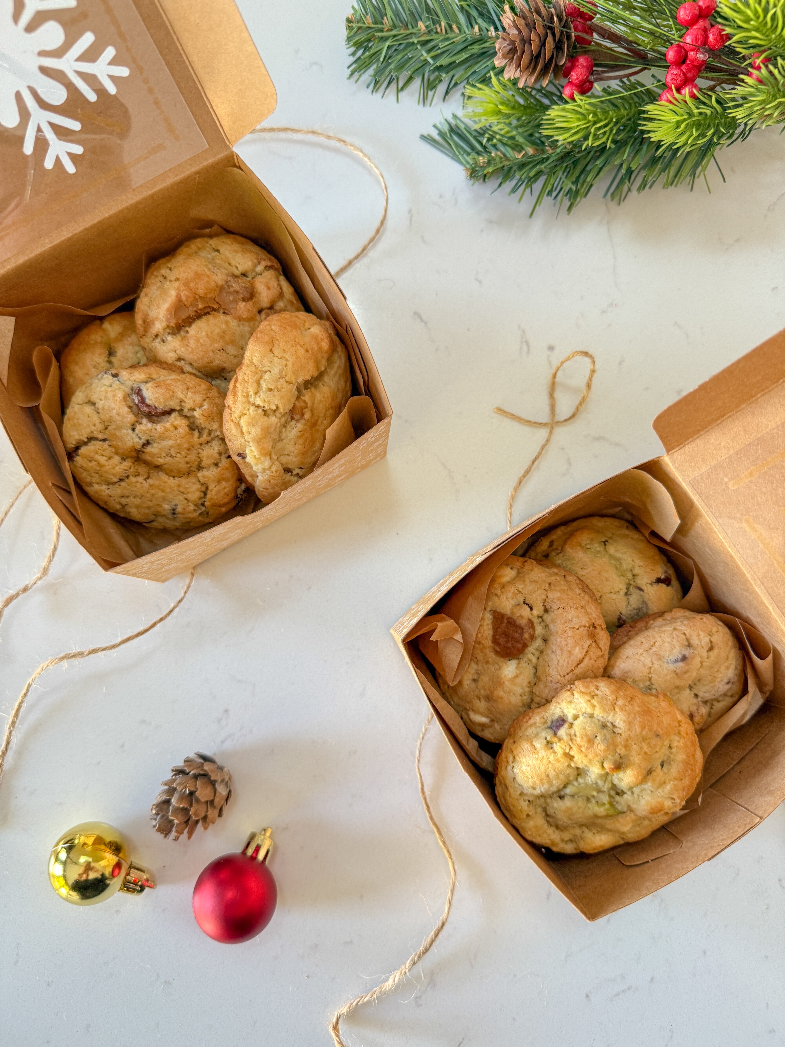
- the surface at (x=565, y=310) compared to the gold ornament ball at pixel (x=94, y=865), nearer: the gold ornament ball at pixel (x=94, y=865)
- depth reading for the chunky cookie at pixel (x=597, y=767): 13.4 inches
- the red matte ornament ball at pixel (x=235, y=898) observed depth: 14.5 inches
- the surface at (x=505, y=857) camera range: 16.1 inches
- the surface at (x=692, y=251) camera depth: 17.3 inches
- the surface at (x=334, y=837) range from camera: 16.0 inches
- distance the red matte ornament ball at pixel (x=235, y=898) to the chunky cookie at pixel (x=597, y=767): 5.5 inches
